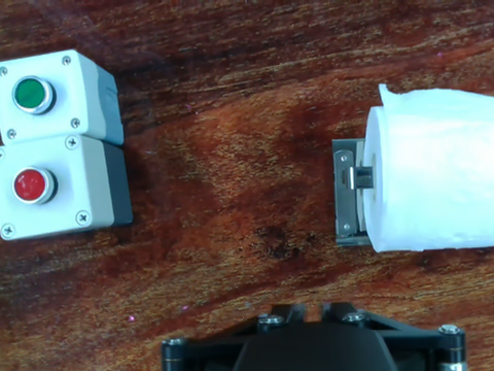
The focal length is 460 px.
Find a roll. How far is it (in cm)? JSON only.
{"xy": [451, 155], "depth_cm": 33.0}
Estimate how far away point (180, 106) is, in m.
0.454
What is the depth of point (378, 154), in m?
0.349
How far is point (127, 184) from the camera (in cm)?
44.5
